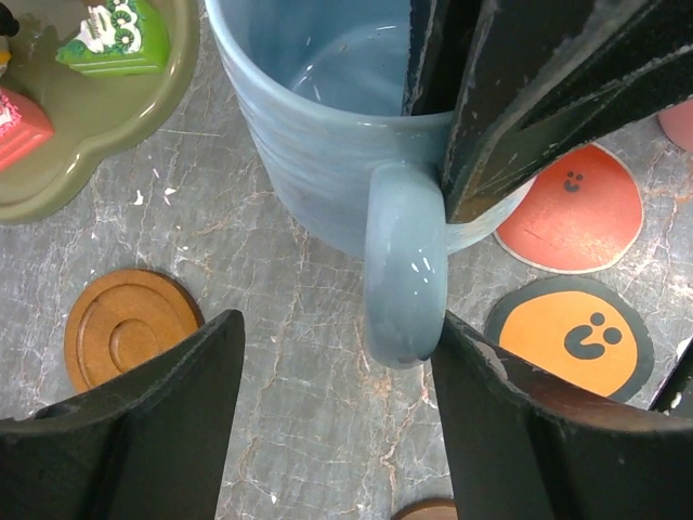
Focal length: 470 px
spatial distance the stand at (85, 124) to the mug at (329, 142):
316 mm
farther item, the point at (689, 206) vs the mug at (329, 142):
the point at (689, 206)
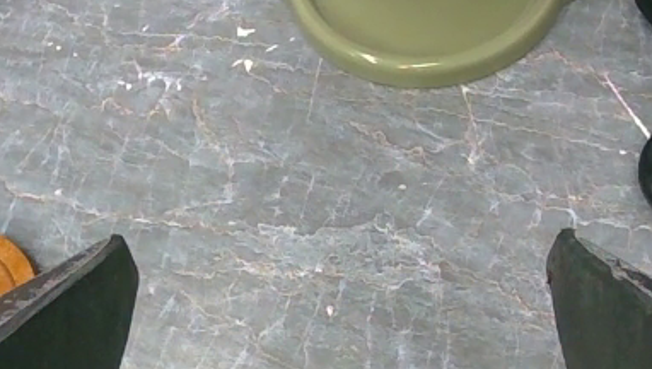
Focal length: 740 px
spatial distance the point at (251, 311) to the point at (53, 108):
181 mm
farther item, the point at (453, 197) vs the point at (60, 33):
the point at (60, 33)
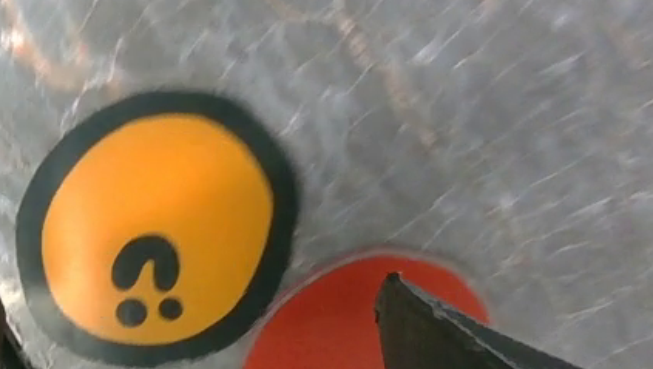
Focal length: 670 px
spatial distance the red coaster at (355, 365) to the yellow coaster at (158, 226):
80 mm
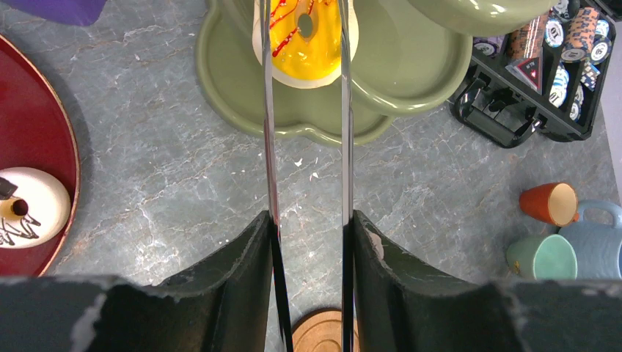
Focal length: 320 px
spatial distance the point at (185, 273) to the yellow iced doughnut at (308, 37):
141 mm
